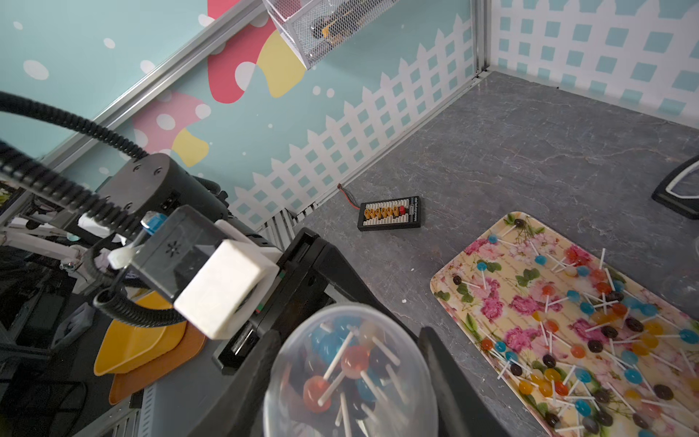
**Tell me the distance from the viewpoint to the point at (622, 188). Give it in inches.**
16.1 inches.

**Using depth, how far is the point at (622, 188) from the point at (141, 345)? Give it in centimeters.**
114.0 centimeters.

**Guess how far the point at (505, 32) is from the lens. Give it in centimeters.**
64.6 centimeters.

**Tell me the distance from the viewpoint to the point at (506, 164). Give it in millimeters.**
521 millimeters.

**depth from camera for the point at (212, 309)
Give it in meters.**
0.092 meters.

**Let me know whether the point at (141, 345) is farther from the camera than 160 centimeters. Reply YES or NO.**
NO.

